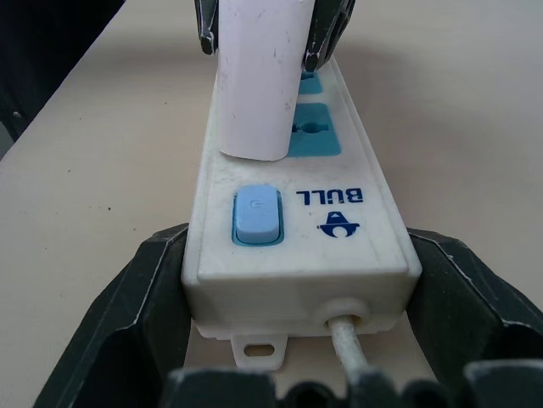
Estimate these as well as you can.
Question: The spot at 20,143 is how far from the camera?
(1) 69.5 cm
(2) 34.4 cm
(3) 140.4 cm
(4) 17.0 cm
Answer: (4) 17.0 cm

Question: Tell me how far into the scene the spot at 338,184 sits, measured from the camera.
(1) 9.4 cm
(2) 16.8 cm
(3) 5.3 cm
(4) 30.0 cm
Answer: (1) 9.4 cm

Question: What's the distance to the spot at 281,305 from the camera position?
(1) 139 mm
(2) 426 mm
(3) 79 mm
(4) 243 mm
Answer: (3) 79 mm

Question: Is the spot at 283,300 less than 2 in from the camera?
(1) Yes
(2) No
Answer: (2) No

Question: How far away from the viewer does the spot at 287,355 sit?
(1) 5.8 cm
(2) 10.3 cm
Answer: (2) 10.3 cm

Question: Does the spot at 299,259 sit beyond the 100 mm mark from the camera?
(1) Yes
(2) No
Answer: (2) No

